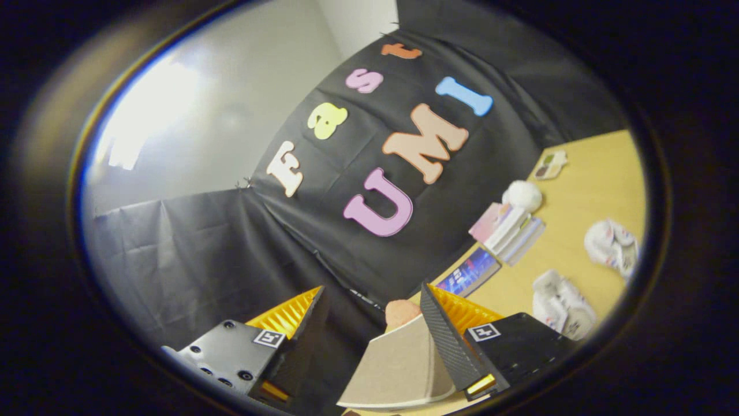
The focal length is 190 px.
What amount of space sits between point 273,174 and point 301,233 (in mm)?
495

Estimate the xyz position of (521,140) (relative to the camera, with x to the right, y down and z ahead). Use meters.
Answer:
(0.757, -0.439, 0.675)

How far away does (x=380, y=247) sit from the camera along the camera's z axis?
973mm

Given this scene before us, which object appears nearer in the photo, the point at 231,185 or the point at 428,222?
the point at 428,222

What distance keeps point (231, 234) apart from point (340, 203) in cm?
68.8

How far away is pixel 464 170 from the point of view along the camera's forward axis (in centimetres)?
80.3

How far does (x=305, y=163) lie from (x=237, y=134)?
64.6 cm

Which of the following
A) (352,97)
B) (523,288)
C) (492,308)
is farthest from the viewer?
(352,97)

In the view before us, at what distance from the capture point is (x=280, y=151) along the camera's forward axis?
1.075m

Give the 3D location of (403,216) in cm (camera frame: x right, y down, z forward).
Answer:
(14.3, 0.9, 91.7)

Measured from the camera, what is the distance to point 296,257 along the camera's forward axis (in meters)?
1.018

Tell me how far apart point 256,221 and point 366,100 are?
3.516 feet

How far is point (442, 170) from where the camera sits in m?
0.833

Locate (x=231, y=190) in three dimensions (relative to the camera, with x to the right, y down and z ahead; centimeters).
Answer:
(-103.2, -20.3, 108.6)

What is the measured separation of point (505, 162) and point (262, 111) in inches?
59.46

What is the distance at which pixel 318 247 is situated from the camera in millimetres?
1078

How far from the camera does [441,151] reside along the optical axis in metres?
0.816

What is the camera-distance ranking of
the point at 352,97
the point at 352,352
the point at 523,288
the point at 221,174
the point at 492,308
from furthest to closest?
the point at 221,174 > the point at 352,97 > the point at 352,352 > the point at 492,308 > the point at 523,288

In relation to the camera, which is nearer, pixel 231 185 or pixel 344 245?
pixel 344 245

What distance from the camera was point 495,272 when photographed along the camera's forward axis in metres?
0.470

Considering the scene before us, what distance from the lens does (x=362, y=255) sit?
1009mm

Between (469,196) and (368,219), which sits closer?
(469,196)

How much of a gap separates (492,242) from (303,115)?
1.249 m
